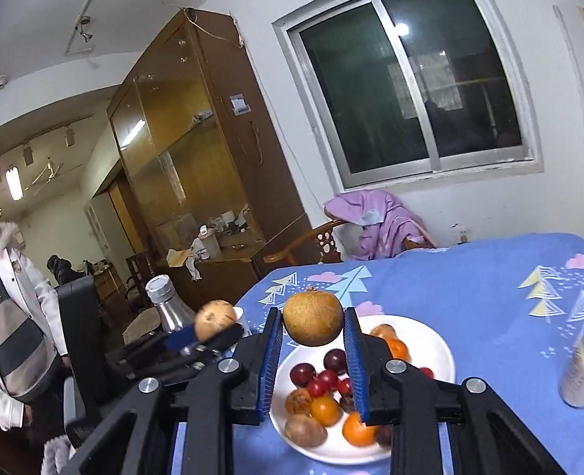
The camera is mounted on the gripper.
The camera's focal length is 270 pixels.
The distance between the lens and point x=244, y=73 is 1.30 m.
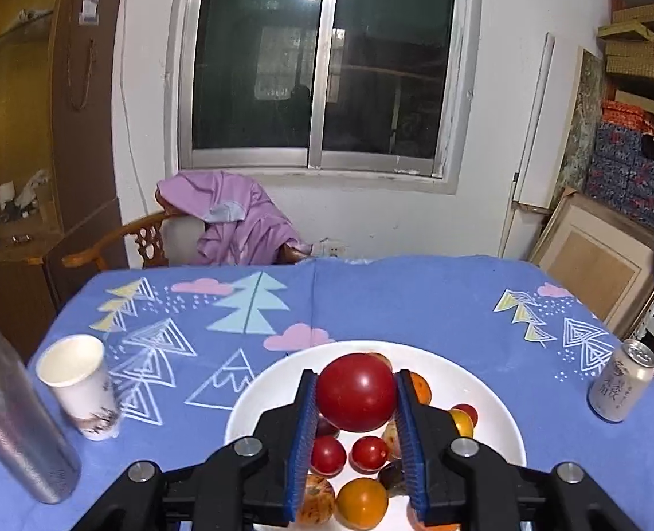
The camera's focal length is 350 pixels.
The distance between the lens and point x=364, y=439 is 0.26 m.
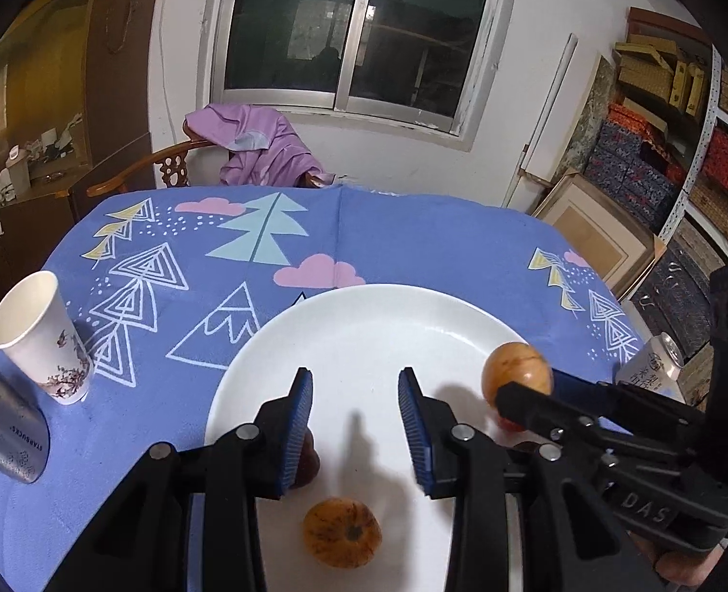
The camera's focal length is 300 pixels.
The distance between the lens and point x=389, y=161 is 1.16 m.
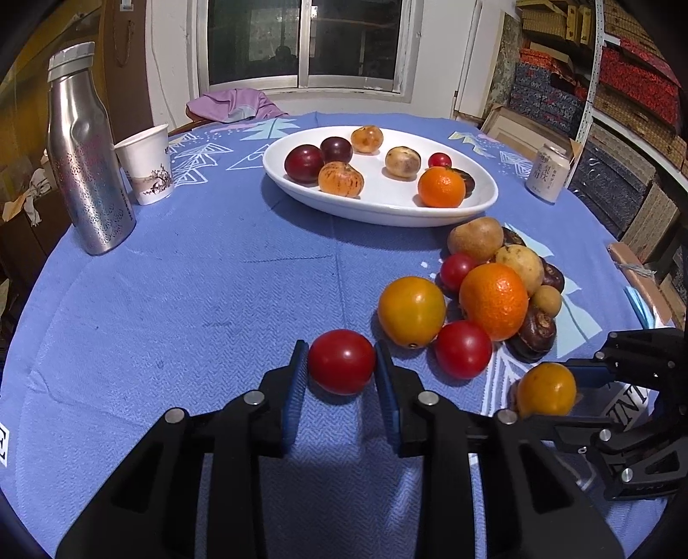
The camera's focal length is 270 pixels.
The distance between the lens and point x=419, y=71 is 1.05 m.
